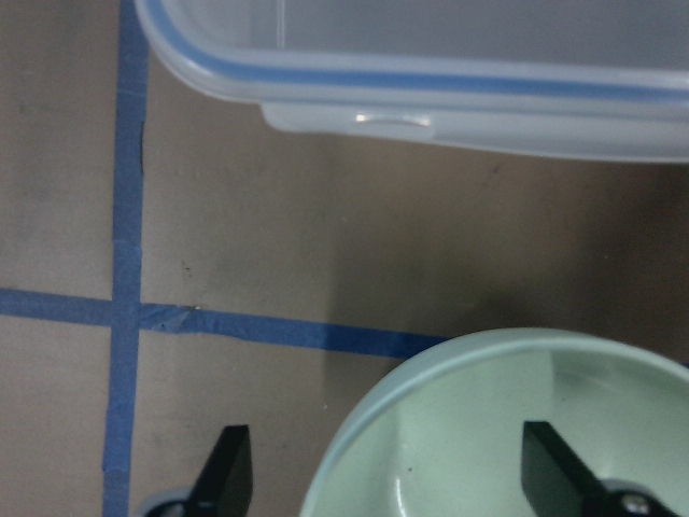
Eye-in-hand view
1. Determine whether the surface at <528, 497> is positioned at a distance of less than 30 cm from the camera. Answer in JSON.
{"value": true}
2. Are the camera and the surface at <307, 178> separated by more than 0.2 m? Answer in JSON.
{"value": false}
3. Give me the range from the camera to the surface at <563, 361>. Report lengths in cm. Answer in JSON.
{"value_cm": 16.6}
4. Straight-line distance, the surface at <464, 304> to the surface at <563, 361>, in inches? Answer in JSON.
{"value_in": 1.5}
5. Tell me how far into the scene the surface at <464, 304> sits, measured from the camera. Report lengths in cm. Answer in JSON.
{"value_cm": 17.9}
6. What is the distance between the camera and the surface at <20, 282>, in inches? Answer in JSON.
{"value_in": 7.0}
